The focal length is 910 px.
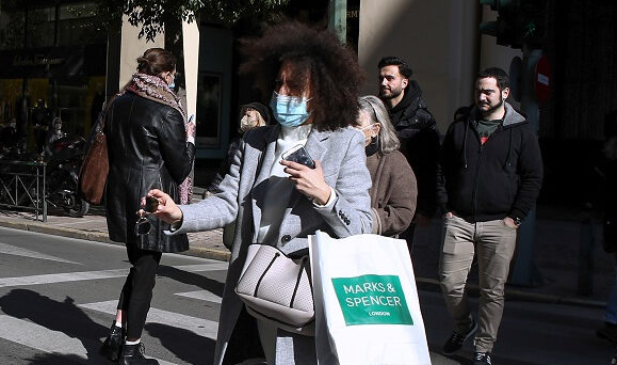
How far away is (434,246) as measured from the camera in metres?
12.5

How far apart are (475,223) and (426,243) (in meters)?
6.97

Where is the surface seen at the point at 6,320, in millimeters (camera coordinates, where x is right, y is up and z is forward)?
(-2281, -1050, 6714)

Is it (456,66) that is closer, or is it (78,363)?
(78,363)

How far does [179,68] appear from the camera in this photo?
15.0 meters

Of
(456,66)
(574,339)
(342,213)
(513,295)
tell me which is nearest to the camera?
(342,213)

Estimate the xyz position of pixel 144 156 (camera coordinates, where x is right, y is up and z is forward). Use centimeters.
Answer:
(-101, 16, 554)

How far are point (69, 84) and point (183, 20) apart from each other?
804cm

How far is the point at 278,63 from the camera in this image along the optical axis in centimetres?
327

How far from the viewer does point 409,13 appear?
14.7 meters

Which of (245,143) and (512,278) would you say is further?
(512,278)

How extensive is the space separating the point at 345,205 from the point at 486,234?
296 cm

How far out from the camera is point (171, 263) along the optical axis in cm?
1046

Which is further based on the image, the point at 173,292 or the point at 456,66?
the point at 456,66

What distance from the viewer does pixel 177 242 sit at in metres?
5.59

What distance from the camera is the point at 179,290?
8.60 meters

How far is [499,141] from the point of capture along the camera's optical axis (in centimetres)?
592

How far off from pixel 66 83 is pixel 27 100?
1.89 m

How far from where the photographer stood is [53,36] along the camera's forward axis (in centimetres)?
2117

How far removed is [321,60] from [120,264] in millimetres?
7331

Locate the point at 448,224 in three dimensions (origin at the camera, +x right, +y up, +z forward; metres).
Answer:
(0.87, -0.27, 5.91)

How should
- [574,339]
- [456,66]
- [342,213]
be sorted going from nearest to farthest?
[342,213] < [574,339] < [456,66]

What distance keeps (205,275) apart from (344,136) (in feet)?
21.7
